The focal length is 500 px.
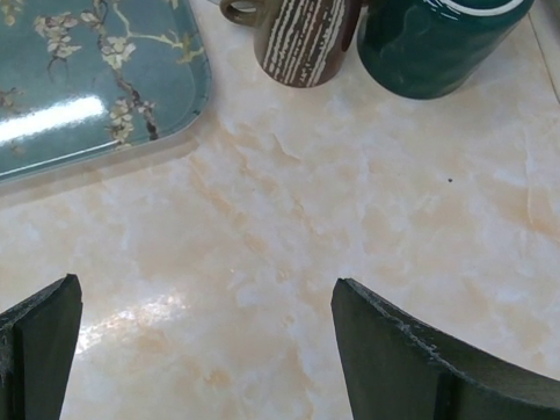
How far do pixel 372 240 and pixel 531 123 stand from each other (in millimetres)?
153

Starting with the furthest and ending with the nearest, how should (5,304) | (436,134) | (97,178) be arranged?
(436,134)
(97,178)
(5,304)

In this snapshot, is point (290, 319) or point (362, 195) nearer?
point (290, 319)

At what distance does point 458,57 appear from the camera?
332 mm

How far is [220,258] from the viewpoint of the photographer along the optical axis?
0.328m

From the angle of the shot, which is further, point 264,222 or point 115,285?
point 264,222

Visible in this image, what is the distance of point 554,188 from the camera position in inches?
14.91

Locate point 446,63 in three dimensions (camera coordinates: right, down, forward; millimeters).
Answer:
(106, -94, 337)

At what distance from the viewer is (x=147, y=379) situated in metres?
0.301

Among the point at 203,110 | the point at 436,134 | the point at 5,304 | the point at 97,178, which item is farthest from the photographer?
the point at 436,134

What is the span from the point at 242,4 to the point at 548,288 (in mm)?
287

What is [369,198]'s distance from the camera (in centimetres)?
35.4

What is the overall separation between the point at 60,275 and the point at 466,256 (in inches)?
10.65

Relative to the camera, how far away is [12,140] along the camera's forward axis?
1.045ft

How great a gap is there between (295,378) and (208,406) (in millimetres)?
57

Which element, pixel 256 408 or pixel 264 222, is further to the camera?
pixel 264 222

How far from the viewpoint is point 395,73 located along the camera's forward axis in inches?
14.15

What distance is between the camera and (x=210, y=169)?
341mm

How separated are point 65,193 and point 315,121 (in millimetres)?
180

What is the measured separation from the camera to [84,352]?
0.980 feet

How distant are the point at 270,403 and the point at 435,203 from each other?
0.574 feet

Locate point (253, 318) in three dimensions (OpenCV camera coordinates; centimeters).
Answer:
(-1.8, 7.0, 32.1)

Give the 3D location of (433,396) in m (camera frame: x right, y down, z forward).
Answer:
(0.025, 0.031, 0.085)
